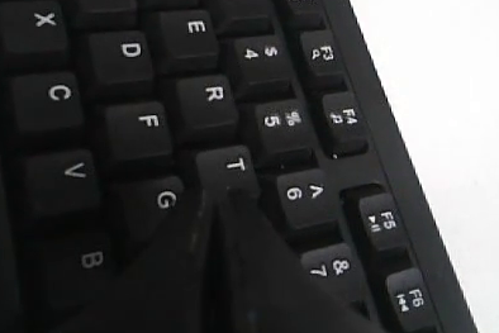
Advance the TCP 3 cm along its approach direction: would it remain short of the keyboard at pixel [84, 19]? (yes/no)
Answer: Yes
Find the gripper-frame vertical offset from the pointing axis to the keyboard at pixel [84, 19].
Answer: Up 3.7 cm
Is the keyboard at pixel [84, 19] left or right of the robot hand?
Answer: Left
